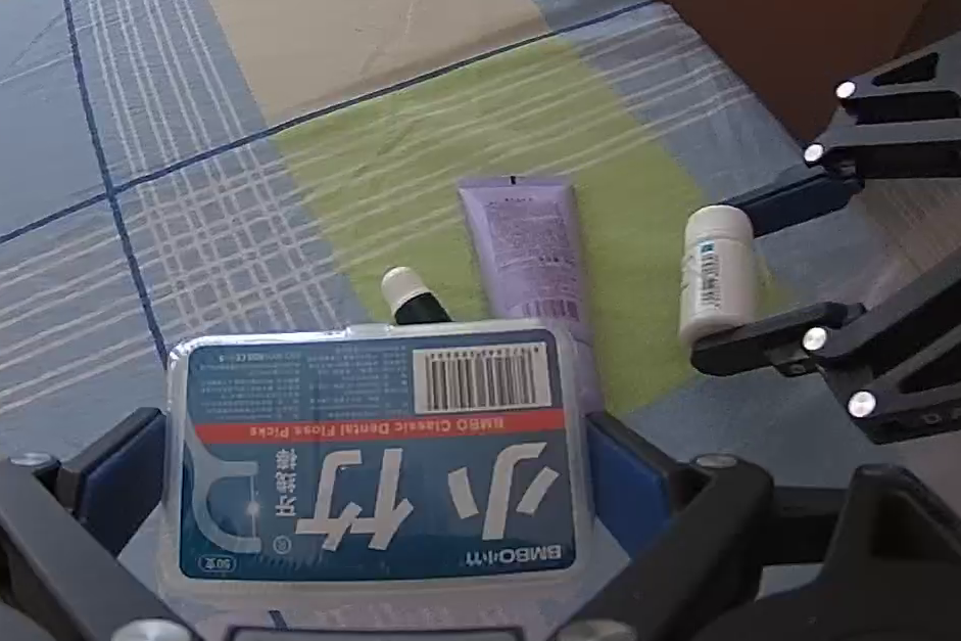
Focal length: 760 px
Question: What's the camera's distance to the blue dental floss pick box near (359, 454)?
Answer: 13.6 cm

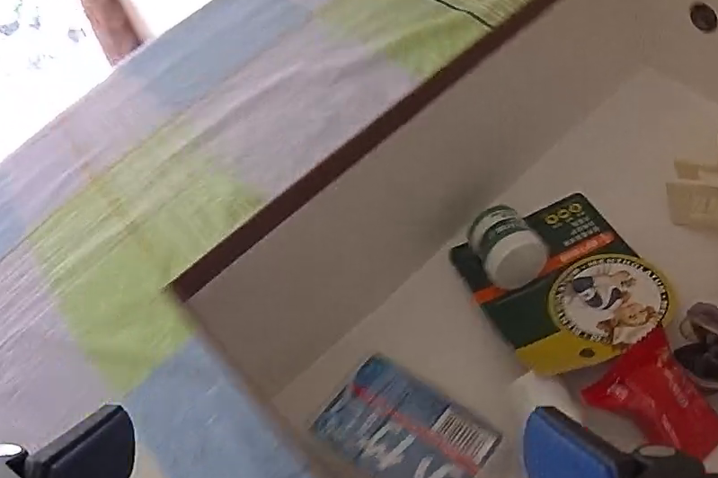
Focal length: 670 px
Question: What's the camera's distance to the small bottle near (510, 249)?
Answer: 32.7 cm

